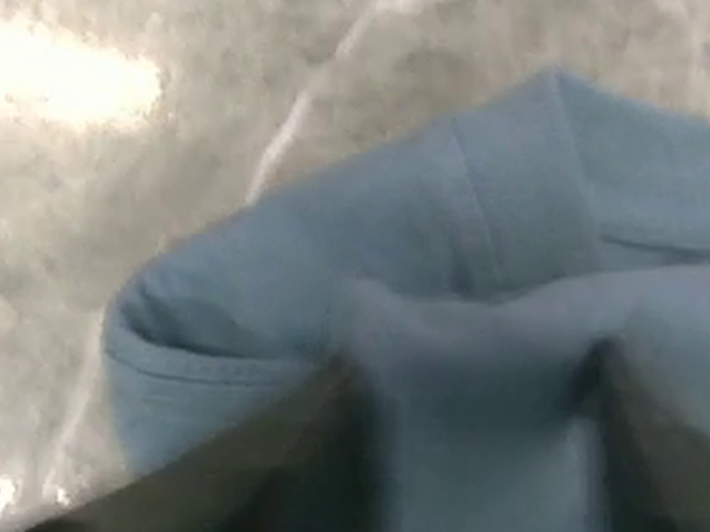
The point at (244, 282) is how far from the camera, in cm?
Roughly 17.0 centimetres from the viewpoint.
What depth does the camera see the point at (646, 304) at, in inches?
I'd estimate 6.5 inches.
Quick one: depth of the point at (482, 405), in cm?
16.1 centimetres, roughly.
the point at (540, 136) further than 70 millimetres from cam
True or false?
True.
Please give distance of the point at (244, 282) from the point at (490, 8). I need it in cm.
About 6.9 centimetres apart.
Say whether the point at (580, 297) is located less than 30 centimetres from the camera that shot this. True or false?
True.
